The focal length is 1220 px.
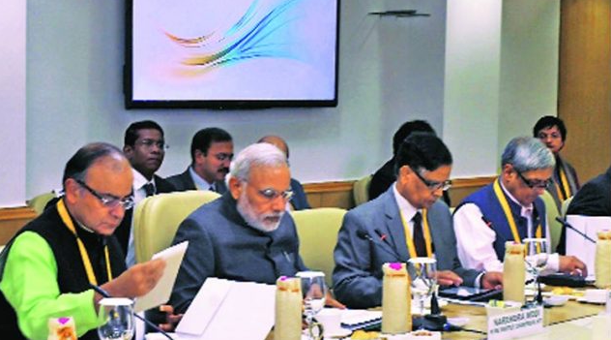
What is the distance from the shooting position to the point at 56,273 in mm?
3369

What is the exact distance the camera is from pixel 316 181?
309 inches

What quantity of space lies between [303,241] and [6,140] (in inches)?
72.5

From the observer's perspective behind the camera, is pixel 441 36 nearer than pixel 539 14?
Yes

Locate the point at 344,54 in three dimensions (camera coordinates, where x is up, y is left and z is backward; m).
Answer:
(0.76, -0.26, -8.05)

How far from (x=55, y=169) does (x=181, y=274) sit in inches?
97.0

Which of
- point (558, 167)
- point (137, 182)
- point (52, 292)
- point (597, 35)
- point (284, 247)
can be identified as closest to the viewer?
point (52, 292)

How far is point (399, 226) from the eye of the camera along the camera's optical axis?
4508 mm

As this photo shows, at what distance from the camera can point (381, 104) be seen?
8.36m

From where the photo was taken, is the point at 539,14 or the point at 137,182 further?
the point at 539,14

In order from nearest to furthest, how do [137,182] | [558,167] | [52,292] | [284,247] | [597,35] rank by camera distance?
[52,292] → [284,247] → [137,182] → [558,167] → [597,35]

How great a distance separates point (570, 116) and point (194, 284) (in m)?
6.93

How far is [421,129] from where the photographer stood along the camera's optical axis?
23.9 feet

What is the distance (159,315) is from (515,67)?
268 inches

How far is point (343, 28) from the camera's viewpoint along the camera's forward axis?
802cm

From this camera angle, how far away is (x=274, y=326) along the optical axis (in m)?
3.36

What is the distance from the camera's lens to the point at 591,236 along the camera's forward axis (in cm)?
475

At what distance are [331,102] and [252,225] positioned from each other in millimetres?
3768

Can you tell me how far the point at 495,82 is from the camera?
8.88 m

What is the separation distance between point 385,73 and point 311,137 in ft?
2.83

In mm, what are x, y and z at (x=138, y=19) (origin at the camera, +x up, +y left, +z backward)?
(808, 899, -6554)

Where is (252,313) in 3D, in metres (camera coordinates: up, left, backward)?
(-0.40, 0.15, -3.39)
